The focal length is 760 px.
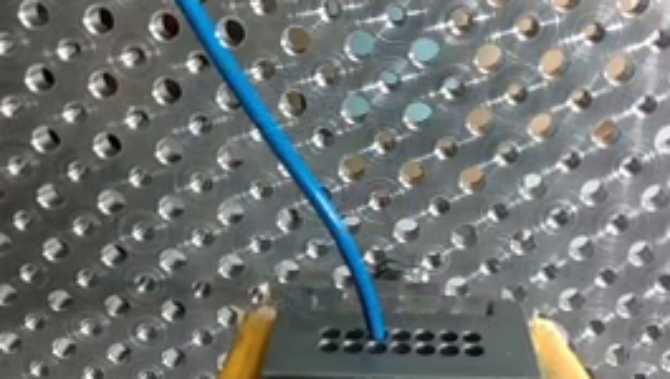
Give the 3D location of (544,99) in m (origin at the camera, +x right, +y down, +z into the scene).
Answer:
(0.066, -0.028, 0.239)

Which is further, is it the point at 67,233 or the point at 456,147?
the point at 67,233

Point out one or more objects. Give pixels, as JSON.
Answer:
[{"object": "blue cable", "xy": [266, 135]}, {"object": "dark connector", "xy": [405, 370]}]

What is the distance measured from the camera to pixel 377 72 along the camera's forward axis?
0.241 m

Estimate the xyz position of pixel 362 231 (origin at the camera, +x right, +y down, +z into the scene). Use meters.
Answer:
(0.010, 0.014, 0.261)

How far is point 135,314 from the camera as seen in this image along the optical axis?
27.9cm

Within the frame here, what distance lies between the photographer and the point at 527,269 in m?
0.259

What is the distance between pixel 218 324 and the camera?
278mm

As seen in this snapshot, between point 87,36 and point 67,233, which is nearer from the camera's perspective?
point 87,36

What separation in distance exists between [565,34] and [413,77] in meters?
0.048

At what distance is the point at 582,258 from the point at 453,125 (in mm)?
66

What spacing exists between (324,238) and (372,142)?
3.9 centimetres

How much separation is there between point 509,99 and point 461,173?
0.093 feet

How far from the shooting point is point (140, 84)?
0.249 m

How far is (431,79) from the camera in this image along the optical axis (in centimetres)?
24.0

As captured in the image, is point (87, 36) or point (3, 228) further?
point (3, 228)

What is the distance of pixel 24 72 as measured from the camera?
25.1cm

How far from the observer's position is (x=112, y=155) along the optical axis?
259mm
